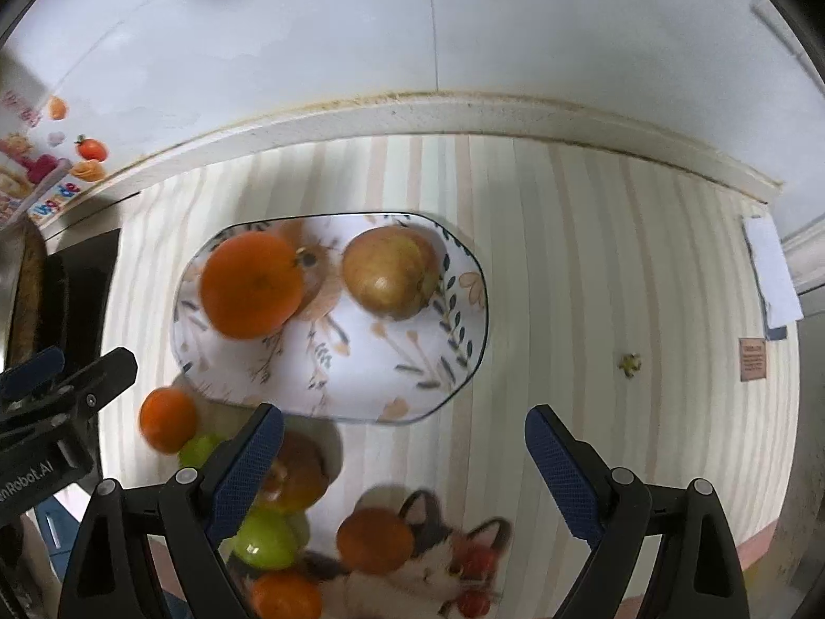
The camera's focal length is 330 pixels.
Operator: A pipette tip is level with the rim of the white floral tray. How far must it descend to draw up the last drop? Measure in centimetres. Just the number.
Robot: 2.1
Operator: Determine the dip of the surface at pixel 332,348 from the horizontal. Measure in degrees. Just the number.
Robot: 1
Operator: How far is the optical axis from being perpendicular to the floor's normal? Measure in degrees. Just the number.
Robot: 77
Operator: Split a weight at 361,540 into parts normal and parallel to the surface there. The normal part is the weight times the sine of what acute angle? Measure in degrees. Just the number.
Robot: 74
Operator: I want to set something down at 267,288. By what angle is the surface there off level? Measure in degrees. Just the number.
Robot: 38
